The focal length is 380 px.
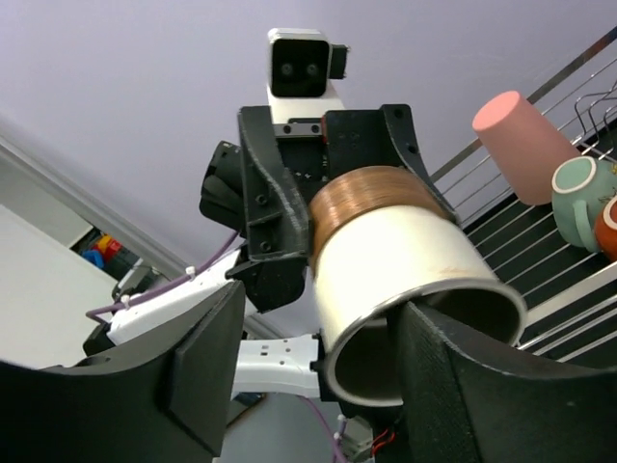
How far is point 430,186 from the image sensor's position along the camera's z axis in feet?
0.706

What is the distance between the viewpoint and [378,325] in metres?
0.176

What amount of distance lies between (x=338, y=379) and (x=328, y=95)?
208mm

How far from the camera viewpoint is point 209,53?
0.556 metres

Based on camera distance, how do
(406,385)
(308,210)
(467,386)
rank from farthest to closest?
(308,210)
(406,385)
(467,386)

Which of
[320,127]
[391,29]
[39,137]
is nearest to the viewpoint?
[320,127]

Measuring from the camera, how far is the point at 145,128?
24.41 inches

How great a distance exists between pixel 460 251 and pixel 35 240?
107.65 inches

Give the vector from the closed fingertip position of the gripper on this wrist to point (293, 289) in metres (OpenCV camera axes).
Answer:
(-0.021, 0.033, 0.224)

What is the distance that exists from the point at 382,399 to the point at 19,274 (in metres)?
2.563

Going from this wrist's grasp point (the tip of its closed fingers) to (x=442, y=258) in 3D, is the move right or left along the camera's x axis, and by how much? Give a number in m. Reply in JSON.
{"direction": "right", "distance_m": 0.047}

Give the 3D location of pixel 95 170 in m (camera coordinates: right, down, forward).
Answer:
(-0.388, -0.118, 0.662)

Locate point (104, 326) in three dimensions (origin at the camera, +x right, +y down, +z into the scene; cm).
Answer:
(-24.2, 10.2, 43.0)

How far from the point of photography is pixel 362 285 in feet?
0.441

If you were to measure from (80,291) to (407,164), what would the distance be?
2.536 meters

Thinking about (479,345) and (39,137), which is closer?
(479,345)

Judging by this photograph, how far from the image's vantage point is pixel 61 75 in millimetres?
581

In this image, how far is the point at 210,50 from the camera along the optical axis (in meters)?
0.554

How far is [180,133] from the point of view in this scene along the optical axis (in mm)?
621

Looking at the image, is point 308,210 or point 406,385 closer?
point 406,385

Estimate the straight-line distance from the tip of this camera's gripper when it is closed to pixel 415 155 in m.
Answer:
0.133

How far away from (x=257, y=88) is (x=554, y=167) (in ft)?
1.376

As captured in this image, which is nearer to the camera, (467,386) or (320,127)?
(467,386)

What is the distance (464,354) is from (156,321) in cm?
40.7

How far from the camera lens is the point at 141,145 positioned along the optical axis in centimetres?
63.4

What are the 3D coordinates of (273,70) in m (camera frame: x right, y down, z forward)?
(-0.030, -0.115, 0.262)

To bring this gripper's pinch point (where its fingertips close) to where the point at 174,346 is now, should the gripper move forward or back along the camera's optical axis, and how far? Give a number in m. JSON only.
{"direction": "back", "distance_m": 0.065}
